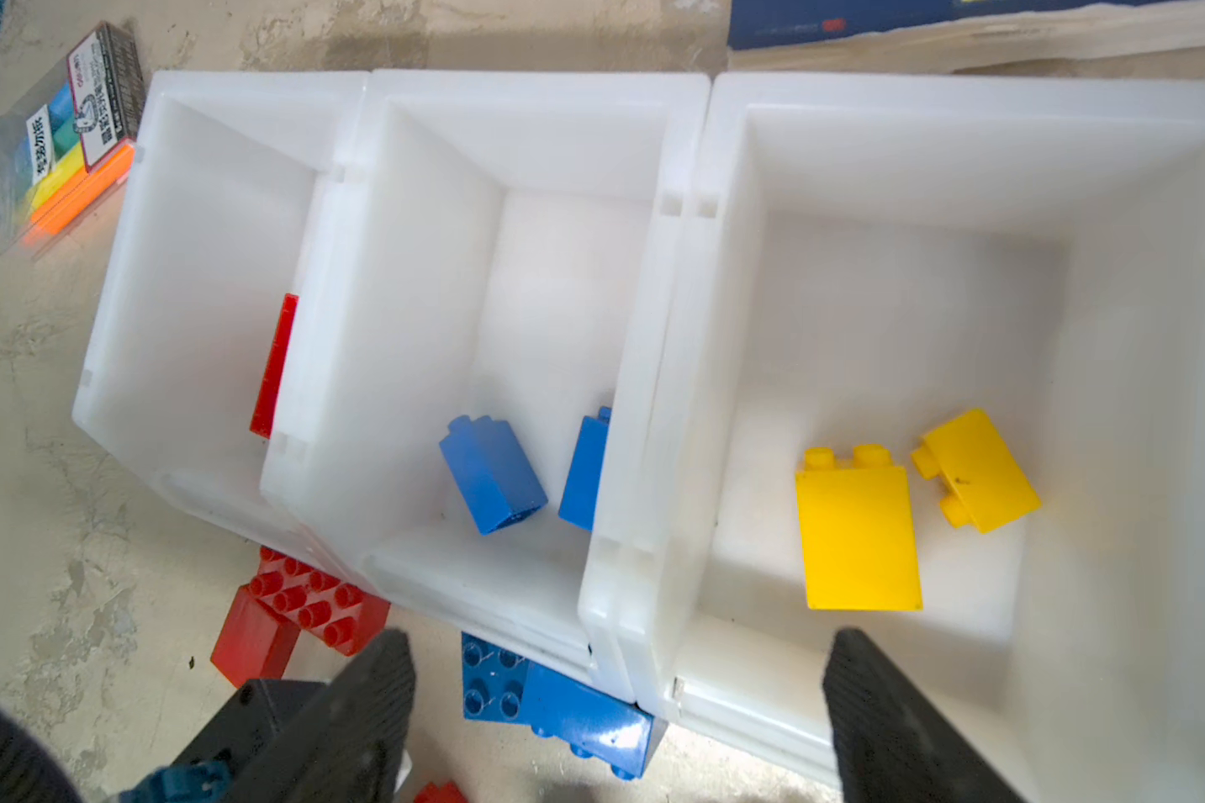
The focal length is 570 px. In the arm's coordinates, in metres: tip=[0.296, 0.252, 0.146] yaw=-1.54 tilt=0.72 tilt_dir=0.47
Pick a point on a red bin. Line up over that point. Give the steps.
Red bin: pixel (206, 88)
Going straight down, the gripper lands at: (735, 549)
Error right in the picture: about -0.190 m
Error up in the picture: about 0.168 m
Picture right, in the arm's axes = (cos(yaw), sin(yaw)) = (cos(-1.54), sin(-1.54)) = (0.031, -1.000)
Picture up, in the arm's axes = (-sin(yaw), cos(yaw)) = (1.000, 0.031)
Move = error right * picture right + error up * picture up = -0.190 * (0.031, -1.000) + 0.168 * (1.000, 0.031) = (0.162, 0.195) m
Goal = tip + move = (0.296, 0.252) + (0.162, 0.195) = (0.458, 0.447) m
Length of the move = sqrt(0.162^2 + 0.195^2) = 0.254 m
Lined up already (within 0.02 m)? 0.254 >= 0.02, so no
